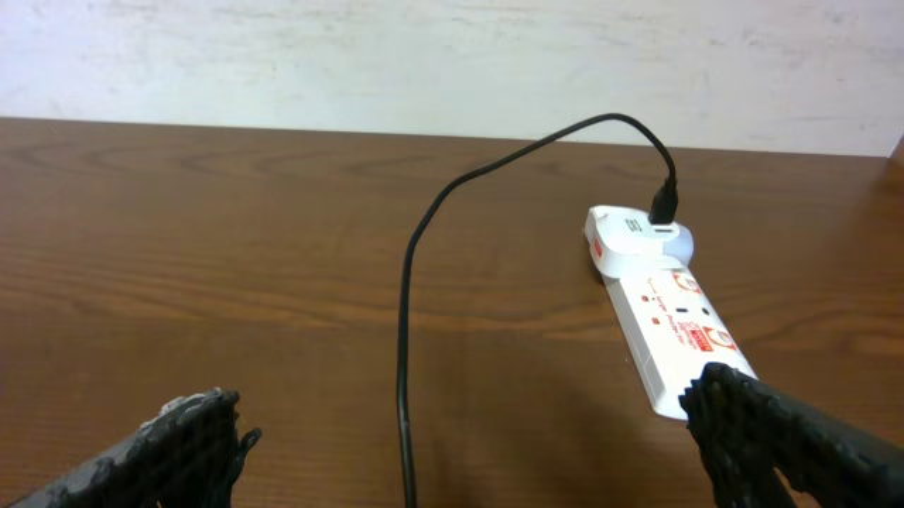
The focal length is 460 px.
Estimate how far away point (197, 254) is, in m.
0.38
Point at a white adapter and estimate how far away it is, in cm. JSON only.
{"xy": [673, 326], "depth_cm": 28.7}
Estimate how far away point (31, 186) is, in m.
0.47
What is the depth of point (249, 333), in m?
0.31
